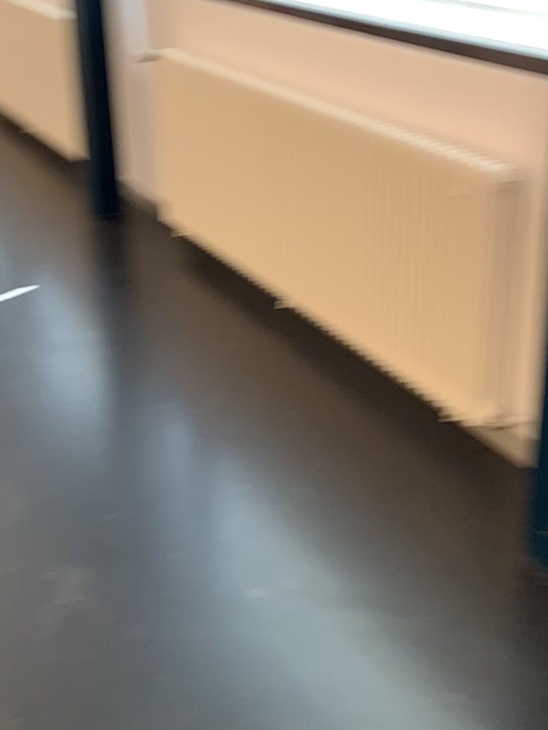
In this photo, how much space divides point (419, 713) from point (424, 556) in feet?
1.75

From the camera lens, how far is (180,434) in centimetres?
325

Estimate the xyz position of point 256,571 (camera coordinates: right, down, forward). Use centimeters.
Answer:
(-4, 49, 262)

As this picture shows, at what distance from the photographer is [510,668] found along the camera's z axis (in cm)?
229

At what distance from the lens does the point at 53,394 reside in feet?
11.5

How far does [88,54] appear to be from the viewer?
4705 millimetres

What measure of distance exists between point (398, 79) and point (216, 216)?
113cm

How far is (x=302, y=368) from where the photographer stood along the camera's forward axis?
11.9 feet

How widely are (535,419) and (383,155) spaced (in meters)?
0.88

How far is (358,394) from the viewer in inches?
133

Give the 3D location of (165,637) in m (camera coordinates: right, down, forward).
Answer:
(-0.24, 0.59, 2.41)

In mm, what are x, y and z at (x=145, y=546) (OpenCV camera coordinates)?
(-320, 449, 2727)

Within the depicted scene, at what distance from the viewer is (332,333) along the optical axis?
11.0 feet

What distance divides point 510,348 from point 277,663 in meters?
0.84

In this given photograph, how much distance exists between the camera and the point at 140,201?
4522mm

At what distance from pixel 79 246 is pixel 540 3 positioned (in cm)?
298

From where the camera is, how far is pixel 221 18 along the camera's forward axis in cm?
379
